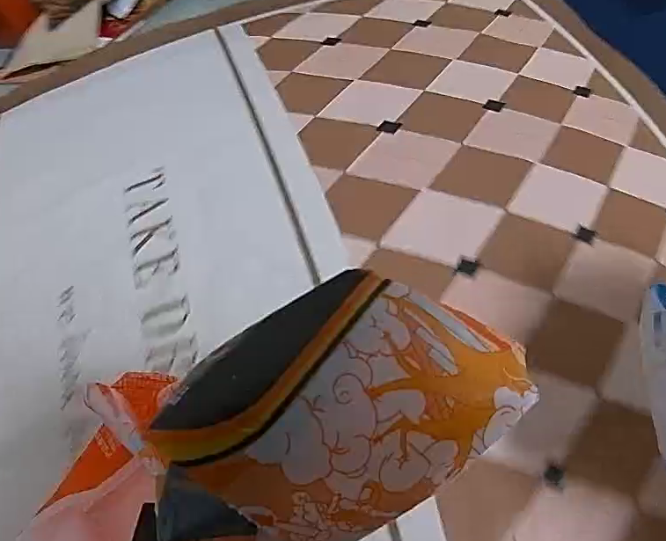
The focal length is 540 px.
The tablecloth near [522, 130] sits 0.355 metres from the camera.
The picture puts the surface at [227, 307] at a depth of 0.291 metres.
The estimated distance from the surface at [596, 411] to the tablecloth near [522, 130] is 0.197 metres.
